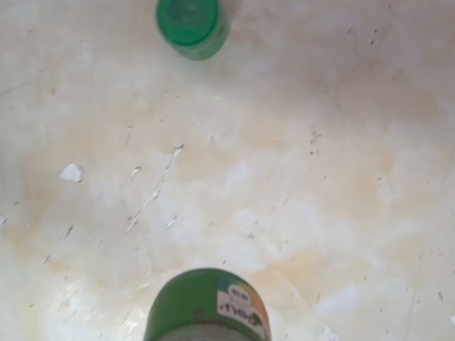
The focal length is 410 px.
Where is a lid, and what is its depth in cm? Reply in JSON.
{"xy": [184, 13], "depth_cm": 19.9}
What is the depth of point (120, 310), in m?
0.24
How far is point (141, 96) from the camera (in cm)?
23.9
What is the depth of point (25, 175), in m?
0.25
